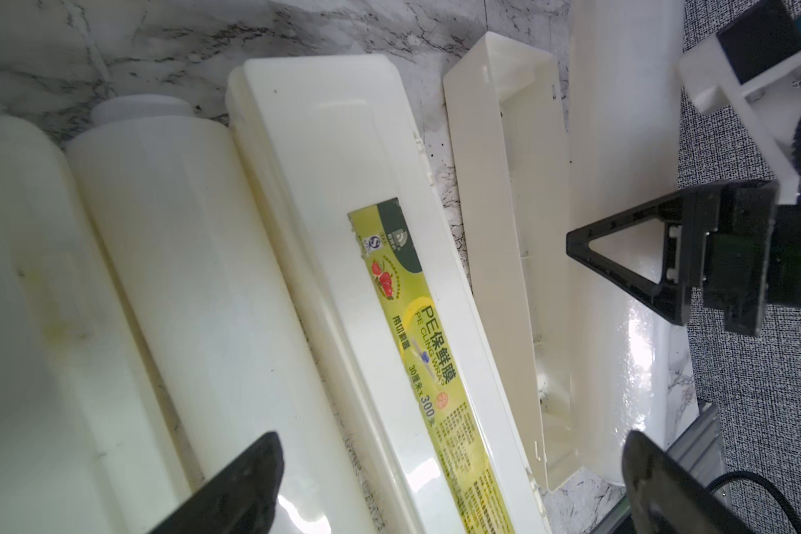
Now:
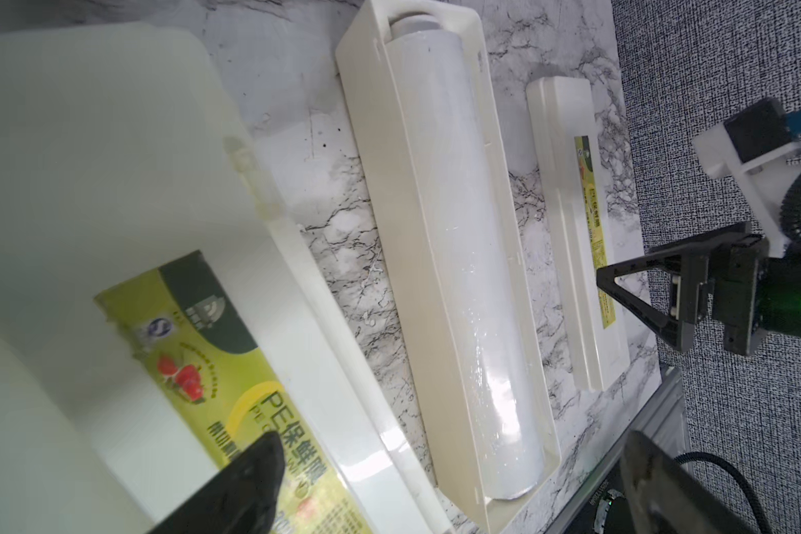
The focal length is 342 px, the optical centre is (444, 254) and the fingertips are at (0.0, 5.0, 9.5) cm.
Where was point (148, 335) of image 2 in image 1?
[368, 245]
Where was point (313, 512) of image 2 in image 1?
[445, 404]
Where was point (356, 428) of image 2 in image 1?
[476, 354]
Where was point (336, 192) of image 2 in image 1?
[438, 192]
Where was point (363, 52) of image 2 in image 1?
[471, 80]
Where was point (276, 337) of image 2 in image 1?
[432, 268]
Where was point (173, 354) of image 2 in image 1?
[379, 261]
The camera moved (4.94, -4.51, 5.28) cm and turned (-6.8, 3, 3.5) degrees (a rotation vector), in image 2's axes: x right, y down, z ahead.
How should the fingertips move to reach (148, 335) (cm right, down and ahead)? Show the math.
In image 1: (368, 245)
Lens distortion: small
Corrected for the turn = (368, 245) rotated by (6.8, -3, -3.5) degrees = (346, 209)
Parallax in x = 346 - 148 = 198 px
Pixels from centre = 346 - 444 = -98 px
Depth = (focal length * move right - pixels from centre * move ahead) / parallax = (342 * 4.94 - (-98) * 5.28) / 198 = (1689.48 - (-517.44)) / 198 = 2206.92 / 198 = 11.1 cm
Right of the camera: about -9.6 cm
Down from the camera: about 2.5 cm
Offset = (right, down, depth) - fingertips = (-9.6, 2.5, 11.1) - (0.0, 5.0, 9.5) = (-9.6, -2.5, 1.6) cm
Is that point where the fingertips would close? no
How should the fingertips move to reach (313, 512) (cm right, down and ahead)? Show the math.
In image 1: (445, 404)
Lens distortion: small
Corrected for the turn = (445, 404) rotated by (6.8, -3, -3.5) degrees = (435, 358)
Parallax in y = 358 - 512 = -154 px
Pixels from centre = 358 - 254 = 104 px
Depth = (focal length * move down - pixels from centre * move ahead) / parallax = (342 * (-4.51) - 104 * 5.28) / (-154) = (-1542.42 - 549.12) / (-154) = -2091.54 / (-154) = 13.6 cm
Right of the camera: about -5.2 cm
Down from the camera: about 9.6 cm
Offset = (right, down, depth) - fingertips = (-5.2, 9.6, 13.6) - (0.0, 5.0, 9.5) = (-5.2, 4.6, 4.1) cm
Is that point where the fingertips would close? no
